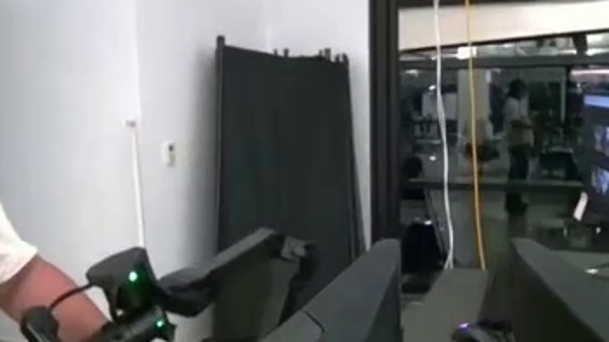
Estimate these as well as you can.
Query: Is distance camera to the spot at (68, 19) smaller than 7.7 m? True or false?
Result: true
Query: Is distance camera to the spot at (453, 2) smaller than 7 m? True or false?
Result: true
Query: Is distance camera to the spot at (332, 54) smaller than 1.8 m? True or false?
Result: false
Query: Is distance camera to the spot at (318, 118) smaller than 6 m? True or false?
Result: true
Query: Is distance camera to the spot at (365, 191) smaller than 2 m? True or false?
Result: false
